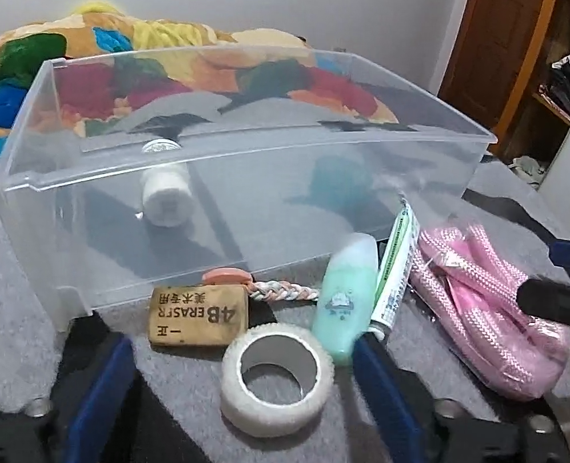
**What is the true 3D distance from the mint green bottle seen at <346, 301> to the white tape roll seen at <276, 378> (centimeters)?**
4.1 cm

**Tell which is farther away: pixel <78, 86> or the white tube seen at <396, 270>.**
pixel <78, 86>

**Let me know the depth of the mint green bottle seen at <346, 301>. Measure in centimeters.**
13.7 cm

